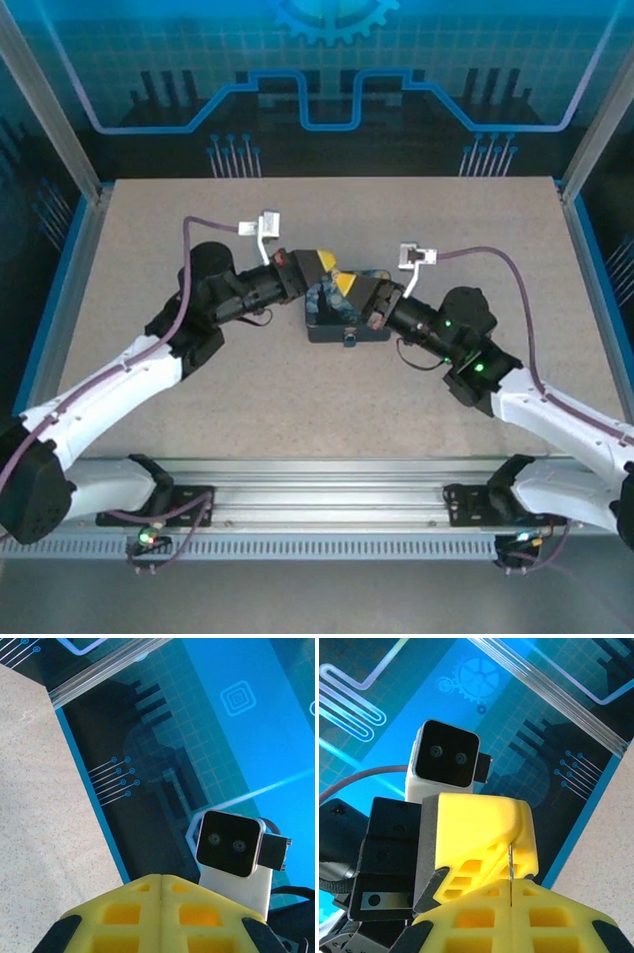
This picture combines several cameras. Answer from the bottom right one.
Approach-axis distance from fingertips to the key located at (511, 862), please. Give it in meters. 0.010 m in the pointing direction.
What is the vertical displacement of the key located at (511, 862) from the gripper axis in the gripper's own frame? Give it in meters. 0.006 m up in the tool frame.
